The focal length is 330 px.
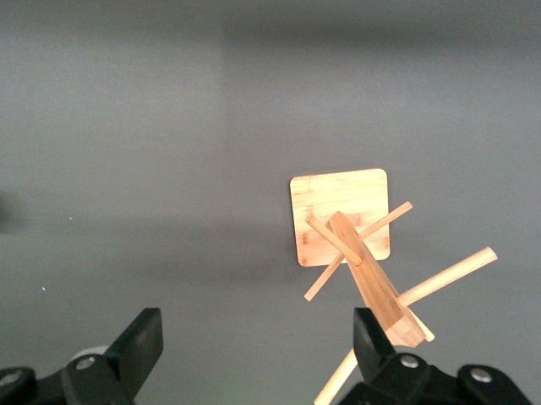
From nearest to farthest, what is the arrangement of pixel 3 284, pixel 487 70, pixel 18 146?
pixel 487 70
pixel 18 146
pixel 3 284

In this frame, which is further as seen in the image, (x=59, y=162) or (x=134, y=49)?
(x=59, y=162)

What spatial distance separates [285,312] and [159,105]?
43.1 cm

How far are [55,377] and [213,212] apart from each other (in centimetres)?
47.4

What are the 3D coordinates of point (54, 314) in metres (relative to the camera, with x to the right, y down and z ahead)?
(-0.426, 0.216, 0.631)

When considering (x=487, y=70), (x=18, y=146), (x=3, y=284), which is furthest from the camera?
(x=3, y=284)

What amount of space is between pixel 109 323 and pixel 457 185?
0.690 m

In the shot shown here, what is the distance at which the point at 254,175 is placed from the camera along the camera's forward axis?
563 mm

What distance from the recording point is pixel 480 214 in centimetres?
56.1

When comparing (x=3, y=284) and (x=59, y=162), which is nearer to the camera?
(x=59, y=162)

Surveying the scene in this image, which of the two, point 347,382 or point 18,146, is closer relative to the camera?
point 18,146

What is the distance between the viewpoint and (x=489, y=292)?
589 mm

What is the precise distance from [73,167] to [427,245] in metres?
0.641

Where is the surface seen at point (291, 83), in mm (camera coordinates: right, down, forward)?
(30, -197, 531)

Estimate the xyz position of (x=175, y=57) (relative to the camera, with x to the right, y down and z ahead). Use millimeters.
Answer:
(-159, -239, 530)

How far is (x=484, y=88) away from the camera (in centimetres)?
52.0

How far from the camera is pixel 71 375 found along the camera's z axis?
99 millimetres

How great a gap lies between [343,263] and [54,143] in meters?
0.552

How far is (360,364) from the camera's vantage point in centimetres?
13.6

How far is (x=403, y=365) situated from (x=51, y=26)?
678 mm

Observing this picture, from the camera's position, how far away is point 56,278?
0.617 meters

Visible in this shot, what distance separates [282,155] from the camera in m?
0.554

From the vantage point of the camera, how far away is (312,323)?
61.4 centimetres
